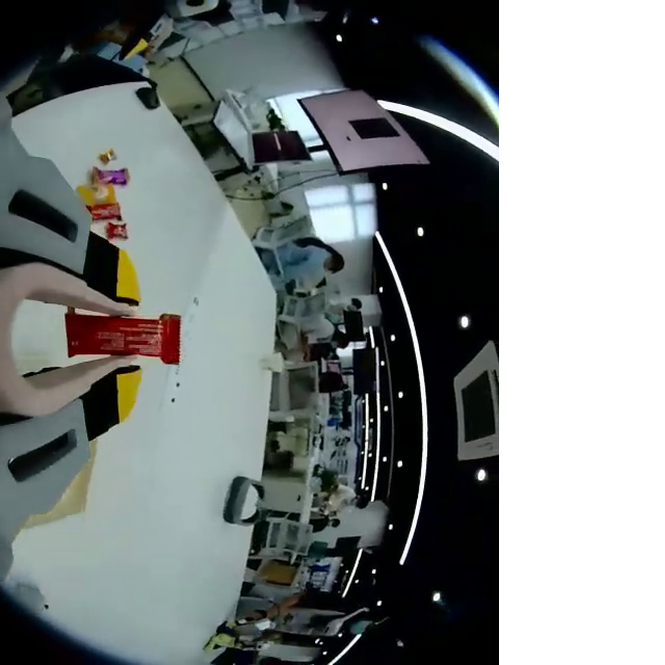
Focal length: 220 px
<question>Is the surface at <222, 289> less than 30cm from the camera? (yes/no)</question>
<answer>No.</answer>
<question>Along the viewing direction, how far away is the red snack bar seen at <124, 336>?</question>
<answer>11.9cm.</answer>
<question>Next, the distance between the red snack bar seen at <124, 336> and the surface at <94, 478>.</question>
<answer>27.0cm.</answer>
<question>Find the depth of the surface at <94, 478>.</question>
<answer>21.6cm.</answer>
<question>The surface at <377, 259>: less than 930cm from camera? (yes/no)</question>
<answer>Yes.</answer>
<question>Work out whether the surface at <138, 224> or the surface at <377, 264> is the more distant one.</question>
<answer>The surface at <377, 264>.</answer>
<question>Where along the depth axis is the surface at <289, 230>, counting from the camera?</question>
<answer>183.7cm.</answer>
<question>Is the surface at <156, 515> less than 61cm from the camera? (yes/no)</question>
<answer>Yes.</answer>
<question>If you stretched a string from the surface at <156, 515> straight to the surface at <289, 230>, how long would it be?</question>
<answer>212.0cm.</answer>
